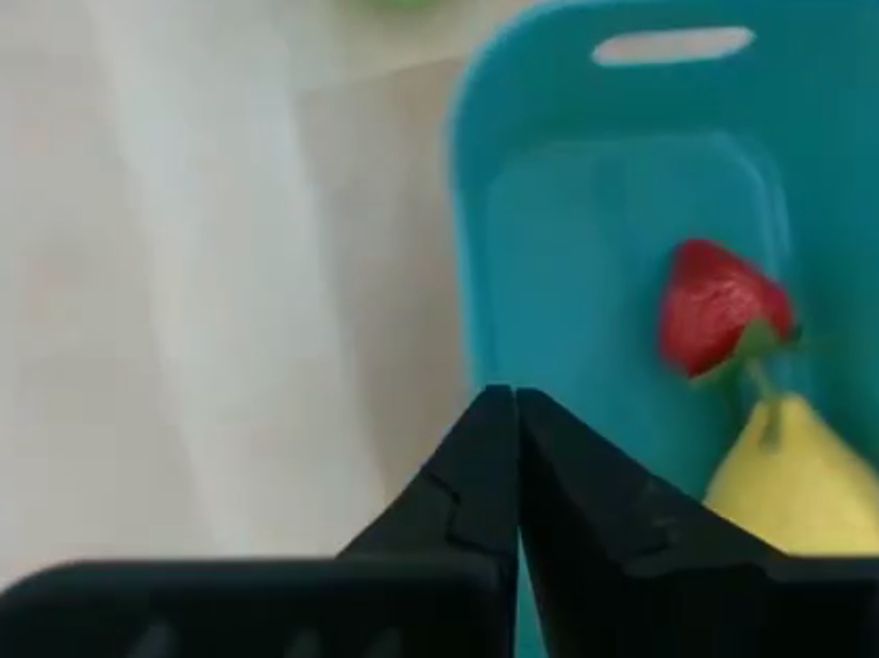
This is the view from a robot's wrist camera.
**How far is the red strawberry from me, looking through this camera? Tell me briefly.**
Seen from the camera, the red strawberry lies at a depth of 15.5 cm.

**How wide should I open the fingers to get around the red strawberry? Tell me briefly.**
The physical width of the red strawberry comes out to 2.7 cm.

